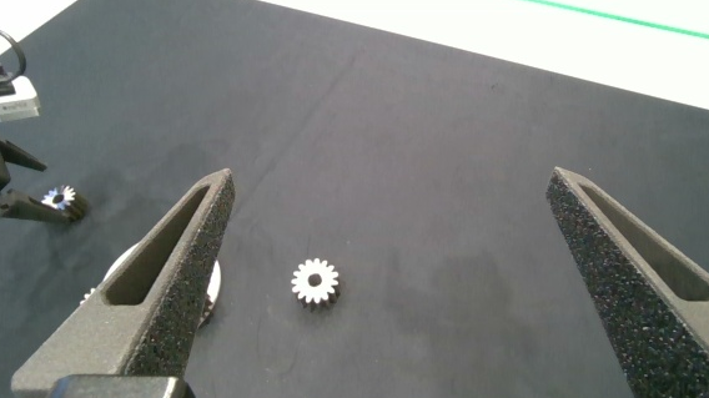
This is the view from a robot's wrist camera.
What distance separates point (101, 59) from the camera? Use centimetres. Point (101, 59) is at a depth of 72.4 cm.
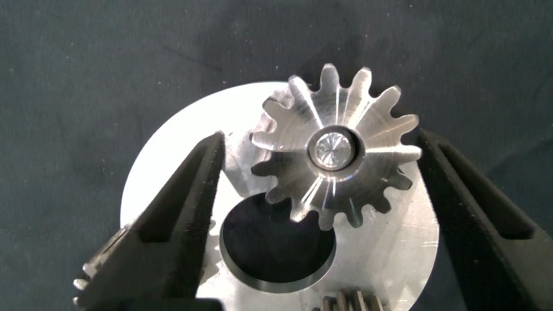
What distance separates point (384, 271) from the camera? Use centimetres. Point (384, 271) is at a depth of 14.1 cm.
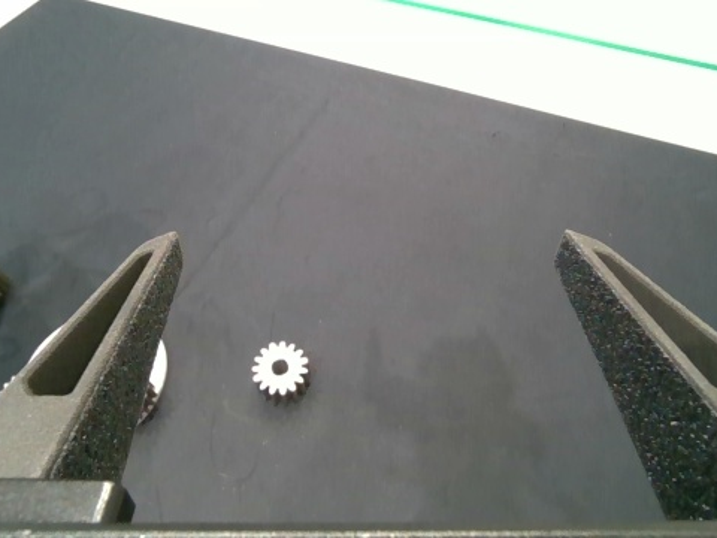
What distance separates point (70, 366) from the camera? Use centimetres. Point (70, 366) is at a depth of 8.4 cm.
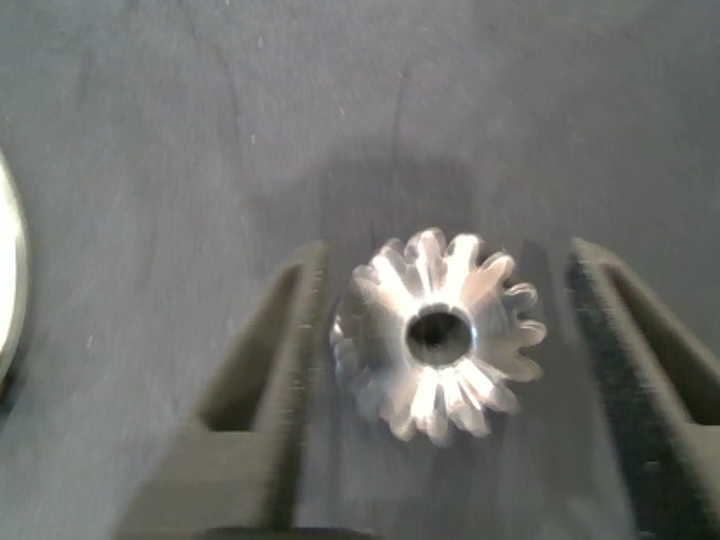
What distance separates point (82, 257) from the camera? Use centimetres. Point (82, 257) is at a depth of 16.6 cm.
